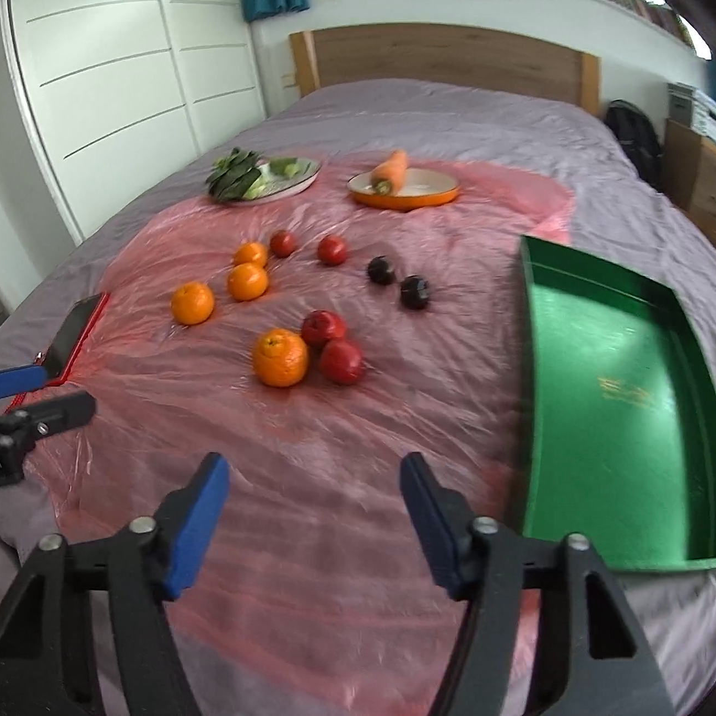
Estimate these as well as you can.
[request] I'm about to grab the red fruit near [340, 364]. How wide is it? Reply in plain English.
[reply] 3.2 cm
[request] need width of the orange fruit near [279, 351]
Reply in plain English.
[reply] It's about 4.2 cm across.
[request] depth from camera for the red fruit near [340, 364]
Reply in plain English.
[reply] That's 23.8 cm.
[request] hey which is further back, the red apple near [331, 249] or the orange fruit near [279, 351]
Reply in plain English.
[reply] The red apple lies farther out.
